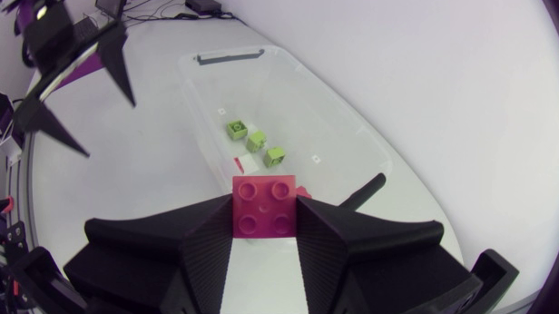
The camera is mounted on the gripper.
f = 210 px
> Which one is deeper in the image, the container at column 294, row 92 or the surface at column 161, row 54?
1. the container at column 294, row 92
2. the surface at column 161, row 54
2.
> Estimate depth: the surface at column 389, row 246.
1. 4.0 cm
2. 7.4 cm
1.
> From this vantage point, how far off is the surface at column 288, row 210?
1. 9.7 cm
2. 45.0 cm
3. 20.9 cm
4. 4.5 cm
1.
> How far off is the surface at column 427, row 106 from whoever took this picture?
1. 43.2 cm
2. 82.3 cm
1.
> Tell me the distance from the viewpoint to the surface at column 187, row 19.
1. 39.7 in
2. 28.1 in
2.
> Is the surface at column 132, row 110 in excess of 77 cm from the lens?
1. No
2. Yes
1.
